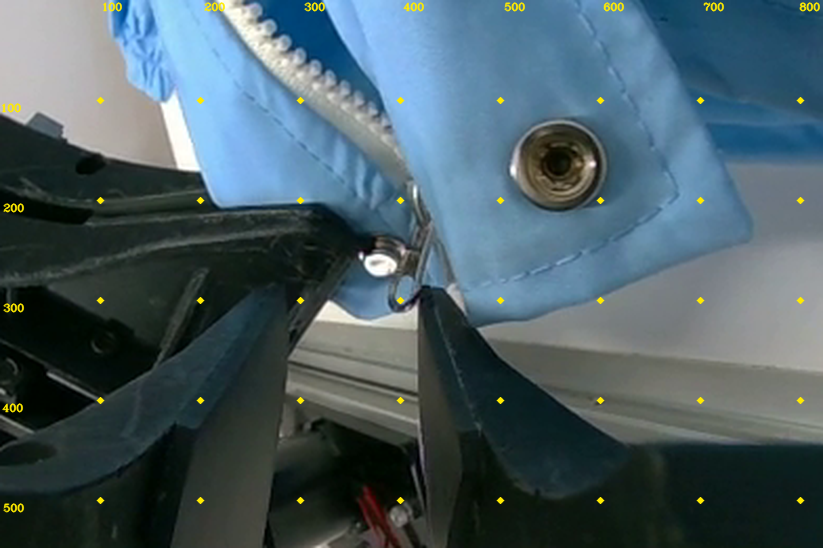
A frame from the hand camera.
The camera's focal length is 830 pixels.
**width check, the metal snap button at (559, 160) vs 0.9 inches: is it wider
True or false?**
False.

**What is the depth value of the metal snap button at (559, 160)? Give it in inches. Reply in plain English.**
It's about 4 inches away.

